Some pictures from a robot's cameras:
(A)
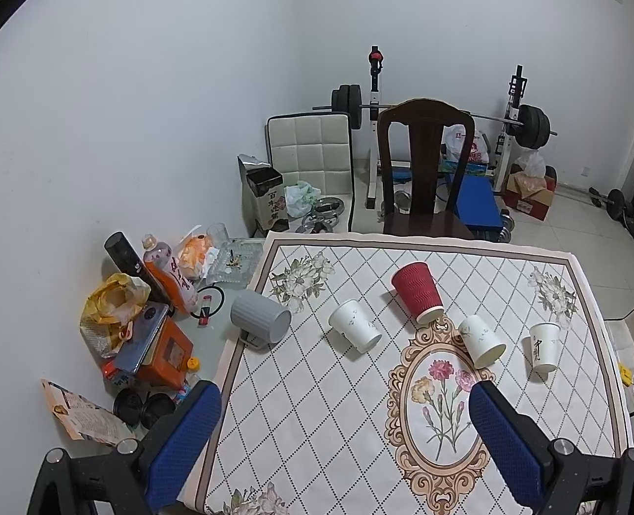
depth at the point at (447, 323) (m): 0.580
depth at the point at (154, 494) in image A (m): 0.057
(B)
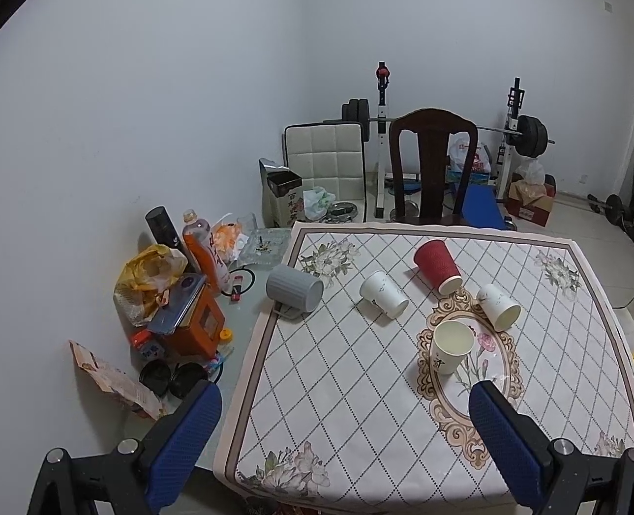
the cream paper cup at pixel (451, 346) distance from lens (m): 0.452
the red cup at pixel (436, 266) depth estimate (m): 0.628
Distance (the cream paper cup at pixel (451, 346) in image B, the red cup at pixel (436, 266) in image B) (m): 0.223
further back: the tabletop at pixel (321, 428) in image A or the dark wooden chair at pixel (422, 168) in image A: dark wooden chair
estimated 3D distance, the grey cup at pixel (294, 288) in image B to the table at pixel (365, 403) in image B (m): 0.270
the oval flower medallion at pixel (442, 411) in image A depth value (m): 0.452
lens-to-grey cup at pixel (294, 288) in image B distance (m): 0.619
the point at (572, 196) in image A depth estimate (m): 2.084
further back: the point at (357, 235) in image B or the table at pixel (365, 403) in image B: point at (357, 235) in image B
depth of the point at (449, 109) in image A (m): 1.067
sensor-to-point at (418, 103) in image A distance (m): 1.078
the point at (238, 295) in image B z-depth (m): 0.727
